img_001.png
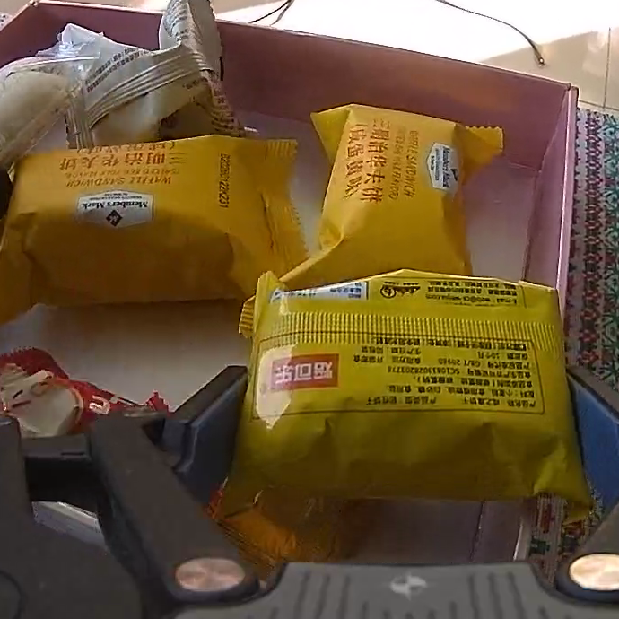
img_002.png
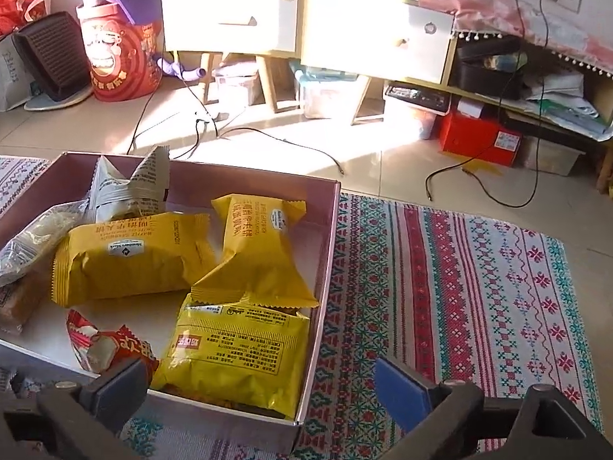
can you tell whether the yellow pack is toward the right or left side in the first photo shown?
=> right
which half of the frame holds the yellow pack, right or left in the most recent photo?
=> left
